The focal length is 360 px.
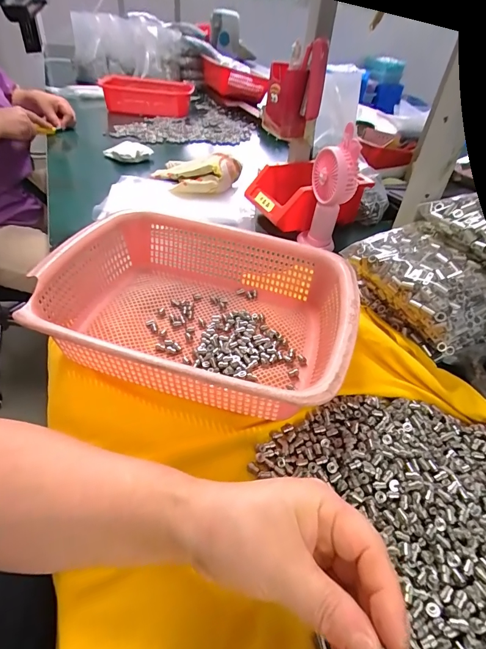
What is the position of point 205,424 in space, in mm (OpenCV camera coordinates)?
(-33, 88, 320)

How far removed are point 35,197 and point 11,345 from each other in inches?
22.67

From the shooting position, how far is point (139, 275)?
1.511ft

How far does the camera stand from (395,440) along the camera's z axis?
31.8 centimetres

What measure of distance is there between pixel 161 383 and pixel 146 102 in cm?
114.4

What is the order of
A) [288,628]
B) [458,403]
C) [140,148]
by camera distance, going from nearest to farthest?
[288,628] < [458,403] < [140,148]

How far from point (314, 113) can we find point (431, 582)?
0.617 m

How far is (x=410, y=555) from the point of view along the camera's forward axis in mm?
253

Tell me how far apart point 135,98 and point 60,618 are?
1273mm

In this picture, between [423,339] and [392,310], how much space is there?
5.2cm

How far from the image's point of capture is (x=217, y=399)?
0.310 metres

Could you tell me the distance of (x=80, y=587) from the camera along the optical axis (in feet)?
0.747

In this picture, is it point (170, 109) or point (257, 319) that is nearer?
point (257, 319)

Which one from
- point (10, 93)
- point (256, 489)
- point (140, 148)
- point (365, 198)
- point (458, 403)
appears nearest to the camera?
point (256, 489)

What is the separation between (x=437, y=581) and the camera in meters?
0.241

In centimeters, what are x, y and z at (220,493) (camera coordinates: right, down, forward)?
(-1.3, 9.4, 20.1)

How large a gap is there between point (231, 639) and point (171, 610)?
0.130ft

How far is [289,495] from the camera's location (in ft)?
0.629

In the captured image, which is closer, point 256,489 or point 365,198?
point 256,489

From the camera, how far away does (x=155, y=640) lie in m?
0.213

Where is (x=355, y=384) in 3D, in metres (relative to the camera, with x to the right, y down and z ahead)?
(0.113, 0.060, 0.362)

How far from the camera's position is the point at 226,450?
1.014 ft

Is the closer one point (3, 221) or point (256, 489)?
point (256, 489)
